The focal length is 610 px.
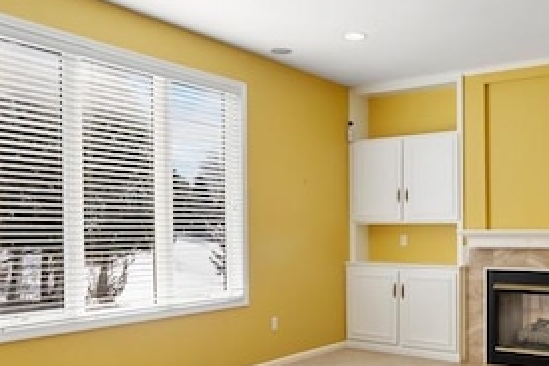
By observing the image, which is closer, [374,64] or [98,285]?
[98,285]

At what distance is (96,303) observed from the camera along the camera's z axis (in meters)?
4.16

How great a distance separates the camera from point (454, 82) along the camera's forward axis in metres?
5.88

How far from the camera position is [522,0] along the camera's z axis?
3.98 metres

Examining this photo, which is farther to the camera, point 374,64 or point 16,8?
point 374,64

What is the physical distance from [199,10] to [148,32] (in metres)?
0.45

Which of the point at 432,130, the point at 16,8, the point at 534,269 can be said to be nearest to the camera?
the point at 16,8

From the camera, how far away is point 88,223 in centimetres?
412

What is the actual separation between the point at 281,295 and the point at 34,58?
2774 millimetres

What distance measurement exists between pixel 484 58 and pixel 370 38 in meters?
1.18

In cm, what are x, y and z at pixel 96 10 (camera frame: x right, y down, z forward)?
(-113, -111, 430)

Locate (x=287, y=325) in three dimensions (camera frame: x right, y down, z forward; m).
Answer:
(0.14, 1.31, 5.55)

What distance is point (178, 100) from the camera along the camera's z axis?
190 inches

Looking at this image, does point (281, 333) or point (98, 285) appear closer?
point (98, 285)

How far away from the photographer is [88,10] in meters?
4.25

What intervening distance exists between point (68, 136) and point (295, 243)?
2363mm

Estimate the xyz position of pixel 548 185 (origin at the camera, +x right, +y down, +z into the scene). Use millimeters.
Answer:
(2442, 26, 5211)

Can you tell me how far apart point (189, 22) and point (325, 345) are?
3.25 m

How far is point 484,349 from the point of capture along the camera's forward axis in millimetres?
5345

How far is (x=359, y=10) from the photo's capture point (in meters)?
4.29

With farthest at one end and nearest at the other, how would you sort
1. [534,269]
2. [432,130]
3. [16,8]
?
[432,130] > [534,269] > [16,8]

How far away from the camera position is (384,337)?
5.94 meters

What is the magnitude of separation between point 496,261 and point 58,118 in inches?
148
